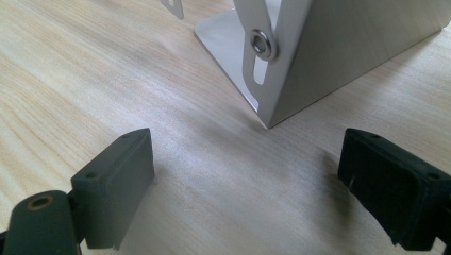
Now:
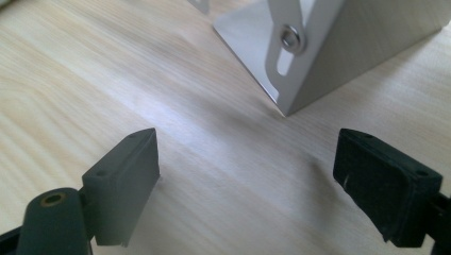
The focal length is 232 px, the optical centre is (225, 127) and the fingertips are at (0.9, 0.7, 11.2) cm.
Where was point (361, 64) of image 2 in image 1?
[352, 69]
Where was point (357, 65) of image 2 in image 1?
[348, 70]
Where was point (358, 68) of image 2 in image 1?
[349, 74]
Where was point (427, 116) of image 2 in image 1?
[425, 126]
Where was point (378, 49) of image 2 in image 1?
[370, 52]
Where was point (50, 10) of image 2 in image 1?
[26, 17]
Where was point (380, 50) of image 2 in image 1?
[373, 53]
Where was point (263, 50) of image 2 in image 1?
[240, 57]
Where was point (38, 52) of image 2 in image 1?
[9, 61]
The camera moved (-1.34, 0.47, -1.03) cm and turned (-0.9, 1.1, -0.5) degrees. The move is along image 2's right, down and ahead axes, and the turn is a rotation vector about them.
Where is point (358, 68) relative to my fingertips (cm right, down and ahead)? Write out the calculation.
Same point in image 1: (349, 74)
Lens distortion: small
Corrected for the turn = (349, 74) rotated by (0.9, -1.1, 0.5) degrees = (344, 72)
Shift in x = 344 - 358 = -14 px
Pixels from centre = 344 - 225 = 119 px
Depth = (focal length * move right - pixels from centre * move ahead) / shift = (232 * (-1.34) - 119 * (-1.03)) / (-14) = (-310.88 - (-122.57)) / (-14) = -188.31 / (-14) = 13.5 cm
Right of the camera = (x - centre x) * depth / focal length = (358 - 225) * 13.5 / 232 = 7.7 cm
Down from the camera = (y - centre y) * depth / focal length = (68 - 127) * 13.5 / 232 = -3.4 cm
Offset = (right, down, depth) - fingertips = (7.7, -3.4, 13.5) - (0.9, 0.7, 11.2) = (6.8, -4.1, 2.3) cm
Between the fingers? no
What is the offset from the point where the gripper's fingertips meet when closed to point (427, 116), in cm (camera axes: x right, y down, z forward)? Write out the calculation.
Same point in image 1: (425, 126)
Lens distortion: small, but the point shifts too little to triangulate reliably
Depth: about 12.5 cm
Right of the camera = (x - centre x) * depth / focal length = (427 - 225) * 12.5 / 232 = 10.9 cm
Down from the camera = (y - centre y) * depth / focal length = (116 - 127) * 12.5 / 232 = -0.6 cm
Offset = (right, down, depth) - fingertips = (10.9, -0.6, 12.5) - (0.9, 0.7, 11.2) = (10.0, -1.3, 1.3) cm
Between the fingers? no
